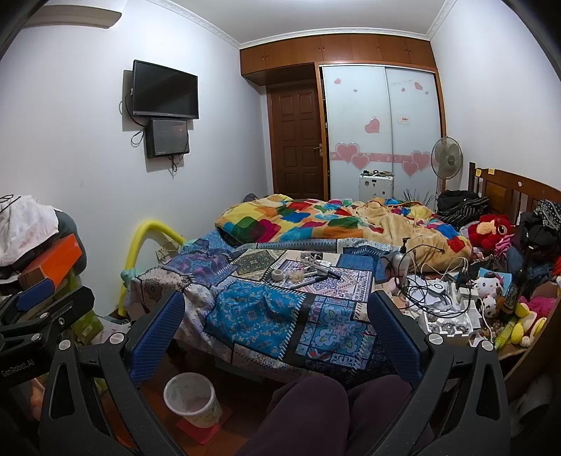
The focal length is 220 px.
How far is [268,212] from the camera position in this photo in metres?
1.19

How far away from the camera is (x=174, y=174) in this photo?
1.50 meters

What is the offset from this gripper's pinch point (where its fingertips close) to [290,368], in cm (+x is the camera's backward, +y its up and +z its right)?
(-33.9, -30.5, 4.2)

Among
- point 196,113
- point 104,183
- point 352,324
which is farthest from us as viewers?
point 196,113

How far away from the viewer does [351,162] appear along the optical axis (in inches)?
87.00

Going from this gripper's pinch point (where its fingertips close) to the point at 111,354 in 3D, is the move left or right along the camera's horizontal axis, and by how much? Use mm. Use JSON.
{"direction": "left", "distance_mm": 69}

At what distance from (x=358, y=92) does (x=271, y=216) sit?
1.88m

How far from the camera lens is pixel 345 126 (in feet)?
6.86

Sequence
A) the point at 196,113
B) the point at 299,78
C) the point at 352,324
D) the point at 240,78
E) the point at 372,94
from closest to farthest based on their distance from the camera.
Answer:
the point at 352,324 → the point at 196,113 → the point at 372,94 → the point at 240,78 → the point at 299,78

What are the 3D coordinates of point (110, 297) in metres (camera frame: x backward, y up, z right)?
(-0.992, -0.392, -0.989)

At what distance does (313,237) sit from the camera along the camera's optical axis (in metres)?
0.92

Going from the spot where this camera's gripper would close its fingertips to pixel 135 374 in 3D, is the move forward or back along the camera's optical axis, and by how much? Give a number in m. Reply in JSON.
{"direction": "back", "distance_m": 0.064}

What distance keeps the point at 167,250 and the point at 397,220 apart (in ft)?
4.93

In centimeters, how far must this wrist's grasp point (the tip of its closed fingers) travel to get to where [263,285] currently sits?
52.7

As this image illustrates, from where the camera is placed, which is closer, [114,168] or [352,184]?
[114,168]

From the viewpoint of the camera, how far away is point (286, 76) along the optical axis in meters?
2.33

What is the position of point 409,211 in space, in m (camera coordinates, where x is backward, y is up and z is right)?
(-1.257, 0.141, 0.917)

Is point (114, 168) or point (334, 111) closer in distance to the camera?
point (114, 168)

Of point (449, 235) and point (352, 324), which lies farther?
point (449, 235)

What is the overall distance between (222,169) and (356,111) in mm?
1586

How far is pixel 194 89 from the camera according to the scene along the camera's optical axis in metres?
1.43

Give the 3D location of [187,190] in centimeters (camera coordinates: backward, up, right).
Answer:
(-165.5, 34.0, -70.9)

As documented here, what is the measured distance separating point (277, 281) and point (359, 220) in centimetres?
53.8

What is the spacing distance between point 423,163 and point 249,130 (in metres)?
2.18

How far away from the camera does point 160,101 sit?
1.14 metres

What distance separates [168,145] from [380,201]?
156.3 centimetres

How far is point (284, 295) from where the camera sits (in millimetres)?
583
